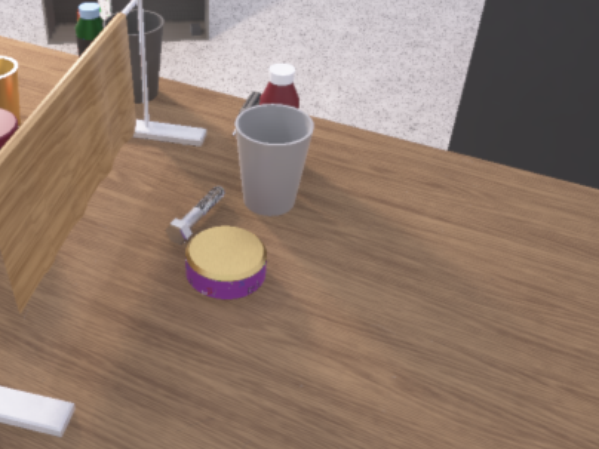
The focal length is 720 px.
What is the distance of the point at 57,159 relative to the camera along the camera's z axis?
2.193 ft

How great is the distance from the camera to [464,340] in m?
0.731

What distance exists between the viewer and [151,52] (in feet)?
3.237

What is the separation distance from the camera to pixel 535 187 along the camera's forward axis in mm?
940

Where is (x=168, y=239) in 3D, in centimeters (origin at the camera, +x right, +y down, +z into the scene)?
(-14.8, 1.7, 80.7)

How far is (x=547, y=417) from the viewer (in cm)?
67.0

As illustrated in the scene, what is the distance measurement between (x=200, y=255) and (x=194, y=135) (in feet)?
0.874

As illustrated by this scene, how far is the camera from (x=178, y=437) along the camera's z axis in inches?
24.02

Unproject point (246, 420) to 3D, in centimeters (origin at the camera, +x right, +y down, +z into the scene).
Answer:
(-4.6, 17.1, 63.2)

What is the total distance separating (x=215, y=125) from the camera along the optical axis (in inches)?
39.43

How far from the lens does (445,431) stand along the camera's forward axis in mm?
646
